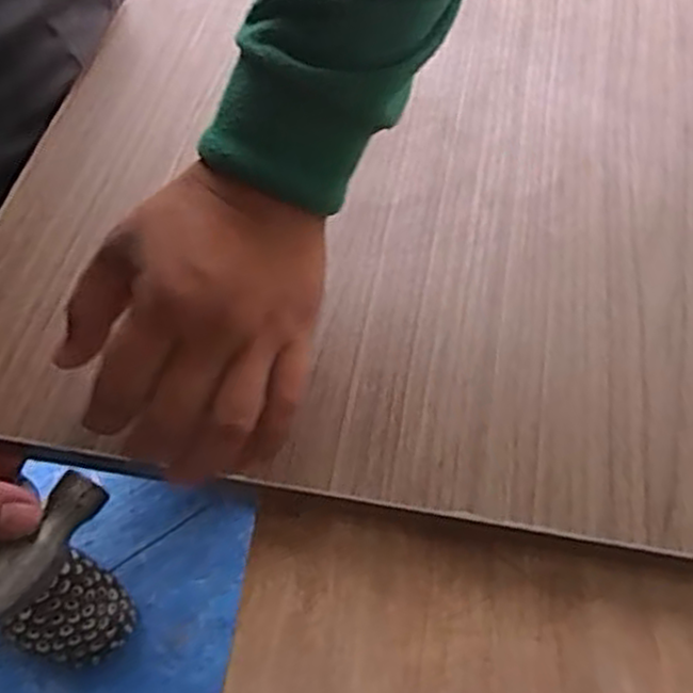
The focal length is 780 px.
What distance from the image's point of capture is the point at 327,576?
379mm

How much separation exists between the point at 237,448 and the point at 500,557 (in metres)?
0.144

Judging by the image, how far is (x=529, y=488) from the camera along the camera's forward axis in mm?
376

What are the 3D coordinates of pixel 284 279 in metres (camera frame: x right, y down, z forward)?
(-0.026, -0.030, 0.335)

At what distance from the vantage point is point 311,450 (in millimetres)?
386

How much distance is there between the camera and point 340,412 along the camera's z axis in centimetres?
39.6

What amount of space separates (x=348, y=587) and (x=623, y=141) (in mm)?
323

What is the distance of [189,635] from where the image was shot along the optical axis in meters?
0.966

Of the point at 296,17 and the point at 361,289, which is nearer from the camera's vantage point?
the point at 296,17

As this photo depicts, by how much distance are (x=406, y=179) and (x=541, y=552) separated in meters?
0.228

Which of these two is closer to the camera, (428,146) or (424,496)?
(424,496)

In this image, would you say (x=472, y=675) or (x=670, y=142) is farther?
(x=670, y=142)

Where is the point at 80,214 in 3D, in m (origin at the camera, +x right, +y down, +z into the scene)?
(-0.148, -0.076, 0.445)

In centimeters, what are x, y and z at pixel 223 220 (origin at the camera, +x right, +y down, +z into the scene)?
(-5.1, -5.4, 32.9)

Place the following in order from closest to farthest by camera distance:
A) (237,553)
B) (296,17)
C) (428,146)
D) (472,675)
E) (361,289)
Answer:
(296,17), (472,675), (361,289), (428,146), (237,553)

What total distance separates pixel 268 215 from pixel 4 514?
0.172 meters

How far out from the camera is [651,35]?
53.7 centimetres

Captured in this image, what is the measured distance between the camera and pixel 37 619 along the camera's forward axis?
93.8 centimetres

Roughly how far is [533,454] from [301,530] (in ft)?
0.390

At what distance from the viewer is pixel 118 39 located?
0.520 metres

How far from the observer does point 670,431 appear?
1.288 feet

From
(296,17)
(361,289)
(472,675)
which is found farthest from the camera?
(361,289)

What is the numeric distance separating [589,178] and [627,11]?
0.182 metres
